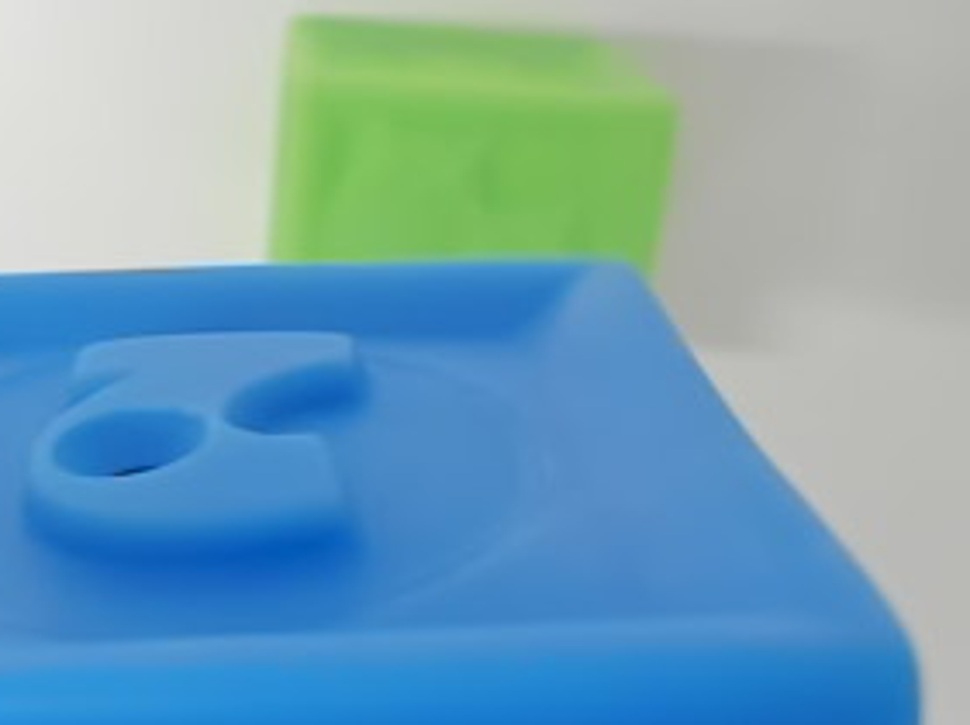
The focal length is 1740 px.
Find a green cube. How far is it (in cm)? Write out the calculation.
Position in the image: (426, 139)
Endpoints: (281, 136), (667, 158)
Apparent size = sqrt((667 - 281)**2 + (158 - 136)**2) = 387 px
Real size ~ 5.5 cm
Distance from the camera = focal length * real size / apparent size = 1740 * 5.5 / 387 = 24.7 cm
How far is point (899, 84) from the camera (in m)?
0.298
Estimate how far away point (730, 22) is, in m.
0.295
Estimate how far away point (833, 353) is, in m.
0.311
